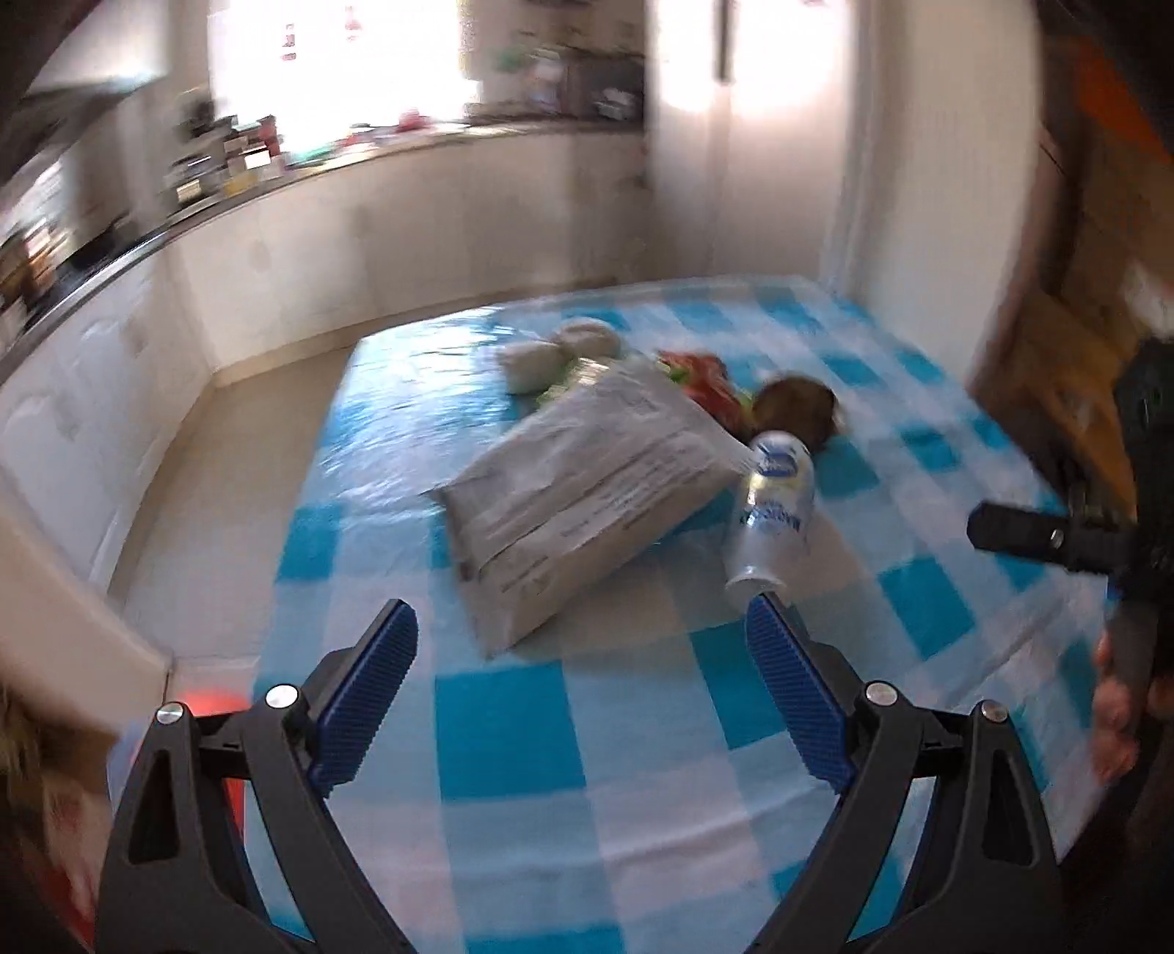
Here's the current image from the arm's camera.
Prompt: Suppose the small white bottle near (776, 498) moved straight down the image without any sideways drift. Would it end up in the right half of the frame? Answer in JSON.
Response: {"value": "yes"}

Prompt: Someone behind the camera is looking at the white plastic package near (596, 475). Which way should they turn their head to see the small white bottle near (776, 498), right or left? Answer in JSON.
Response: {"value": "right"}

